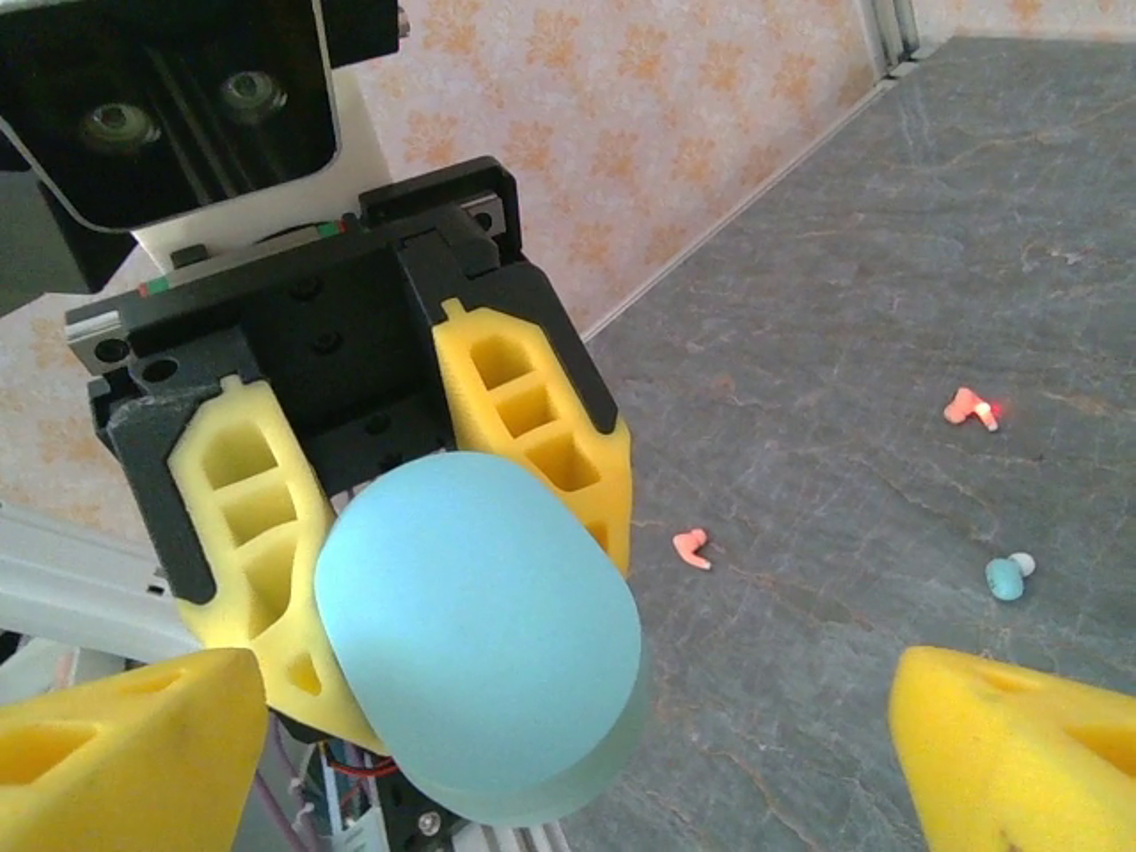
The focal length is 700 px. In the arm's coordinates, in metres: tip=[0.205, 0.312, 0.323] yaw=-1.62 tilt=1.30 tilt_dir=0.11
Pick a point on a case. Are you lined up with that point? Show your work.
Case: pixel (480, 631)
Going straight down, the gripper lands at: (577, 681)
Gap right in the image ~ -0.009 m
Gap up in the image ~ 0.005 m
Image right, in the arm's axes = (cos(yaw), sin(yaw)) = (cos(-1.62), sin(-1.62)) = (-0.049, -0.999)
Image up, in the arm's axes = (-sin(yaw), cos(yaw)) = (0.999, -0.049)
Move = gap right * image right + gap up * image up = -0.009 * (-0.049, -0.999) + 0.005 * (0.999, -0.049) = (0.005, 0.009) m
Target = tip + move = (0.205, 0.312) + (0.005, 0.009) = (0.210, 0.321) m
Length of the move = sqrt(0.005**2 + 0.009**2) = 0.010 m
Lined up (within 0.02 m)? 0.010 < 0.02, so yes
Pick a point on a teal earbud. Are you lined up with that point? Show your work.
Teal earbud: pixel (1009, 575)
Going straight down, the gripper lands at: (577, 681)
Gap right in the image ~ 0.088 m
Gap up in the image ~ 0.154 m
Image right, in the arm's axes = (cos(yaw), sin(yaw)) = (cos(-1.62), sin(-1.62)) = (-0.049, -0.999)
Image up, in the arm's axes = (-sin(yaw), cos(yaw)) = (0.999, -0.049)
Move = gap right * image right + gap up * image up = 0.088 * (-0.049, -0.999) + 0.154 * (0.999, -0.049) = (0.150, -0.095) m
Target = tip + move = (0.205, 0.312) + (0.150, -0.095) = (0.355, 0.217) m
Length of the move = sqrt(0.150**2 + (-0.095)**2) = 0.178 m
Lined up (within 0.02 m)? 0.178 >= 0.02, so no
